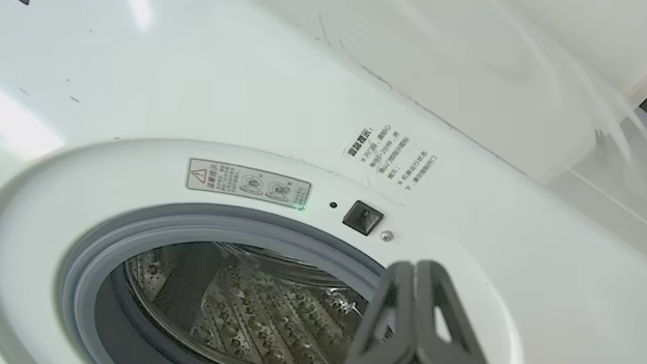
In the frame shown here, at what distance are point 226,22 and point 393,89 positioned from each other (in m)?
0.09

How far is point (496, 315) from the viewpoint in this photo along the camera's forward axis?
0.38 meters

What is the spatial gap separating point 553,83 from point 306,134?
337mm

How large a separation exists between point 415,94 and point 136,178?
0.20 metres

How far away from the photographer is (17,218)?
0.42 metres

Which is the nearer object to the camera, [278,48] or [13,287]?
[278,48]

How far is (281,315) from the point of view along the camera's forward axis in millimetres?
826

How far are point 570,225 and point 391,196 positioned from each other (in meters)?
0.12

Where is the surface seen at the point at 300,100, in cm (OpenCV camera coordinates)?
(-1.2, -4.5, 29.9)

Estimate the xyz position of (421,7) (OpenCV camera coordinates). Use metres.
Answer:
(0.081, -0.143, 0.433)

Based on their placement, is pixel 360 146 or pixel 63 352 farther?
pixel 63 352

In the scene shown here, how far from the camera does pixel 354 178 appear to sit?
321mm

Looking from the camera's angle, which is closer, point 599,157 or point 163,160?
point 163,160

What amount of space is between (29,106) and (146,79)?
82mm

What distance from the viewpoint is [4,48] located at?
1.058 ft

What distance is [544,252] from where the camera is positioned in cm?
32.4

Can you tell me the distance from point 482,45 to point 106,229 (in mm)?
348

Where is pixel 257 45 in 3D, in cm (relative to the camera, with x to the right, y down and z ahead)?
(-3.3, -7.1, 28.7)

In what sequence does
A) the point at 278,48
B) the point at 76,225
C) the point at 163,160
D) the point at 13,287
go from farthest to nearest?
the point at 13,287, the point at 76,225, the point at 163,160, the point at 278,48

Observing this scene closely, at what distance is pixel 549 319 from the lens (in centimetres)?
35.7

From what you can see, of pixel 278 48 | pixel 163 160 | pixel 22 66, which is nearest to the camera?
pixel 278 48

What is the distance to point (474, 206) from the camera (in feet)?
1.03

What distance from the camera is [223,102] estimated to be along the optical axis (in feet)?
1.02
